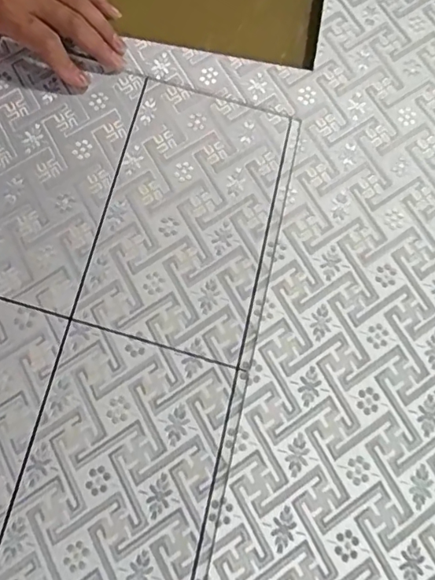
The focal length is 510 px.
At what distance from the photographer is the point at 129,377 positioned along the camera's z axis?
36.8 centimetres

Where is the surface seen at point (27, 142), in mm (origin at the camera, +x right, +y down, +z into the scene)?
(-156, -120, 380)

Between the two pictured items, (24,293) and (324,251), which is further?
(324,251)

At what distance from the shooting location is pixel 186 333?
38.0 cm

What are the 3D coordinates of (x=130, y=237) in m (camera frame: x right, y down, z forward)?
(-0.069, -0.042, 0.384)

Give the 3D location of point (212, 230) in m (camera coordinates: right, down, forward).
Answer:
(-0.006, -0.048, 0.398)

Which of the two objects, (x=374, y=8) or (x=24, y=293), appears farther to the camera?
(x=374, y=8)

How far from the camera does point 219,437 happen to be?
14.77 inches

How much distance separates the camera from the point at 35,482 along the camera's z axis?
0.348m

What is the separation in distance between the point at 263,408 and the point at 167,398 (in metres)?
0.068

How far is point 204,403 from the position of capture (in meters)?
0.375

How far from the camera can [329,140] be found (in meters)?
0.426

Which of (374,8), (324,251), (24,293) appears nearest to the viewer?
(24,293)

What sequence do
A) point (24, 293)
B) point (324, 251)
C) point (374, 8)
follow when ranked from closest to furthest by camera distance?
point (24, 293), point (324, 251), point (374, 8)

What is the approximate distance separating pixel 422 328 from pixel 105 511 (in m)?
0.260

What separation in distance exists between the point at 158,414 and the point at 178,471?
38 mm

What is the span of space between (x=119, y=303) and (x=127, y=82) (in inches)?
7.35

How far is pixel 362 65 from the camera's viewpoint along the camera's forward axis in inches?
17.41

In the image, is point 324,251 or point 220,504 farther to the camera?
point 324,251

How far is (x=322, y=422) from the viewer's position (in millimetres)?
390

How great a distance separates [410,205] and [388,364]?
126 millimetres

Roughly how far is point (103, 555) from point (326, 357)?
0.201 m

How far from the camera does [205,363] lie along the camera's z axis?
37.9 cm
